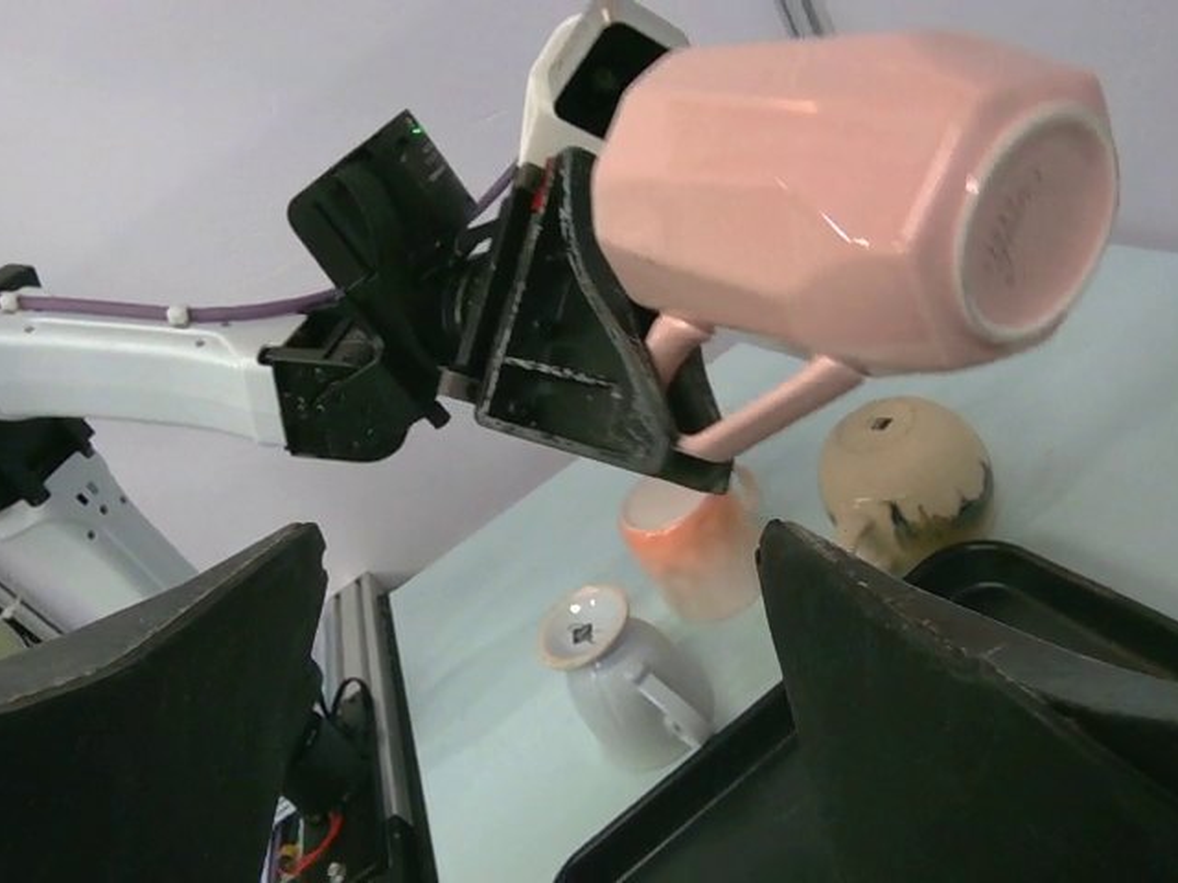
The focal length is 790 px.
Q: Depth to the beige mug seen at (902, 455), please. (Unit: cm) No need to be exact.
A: 46 cm.
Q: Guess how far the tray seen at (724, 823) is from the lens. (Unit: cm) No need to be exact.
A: 44 cm.
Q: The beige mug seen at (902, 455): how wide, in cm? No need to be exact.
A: 10 cm.
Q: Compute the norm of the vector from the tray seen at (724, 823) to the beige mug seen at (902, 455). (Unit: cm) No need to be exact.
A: 23 cm.
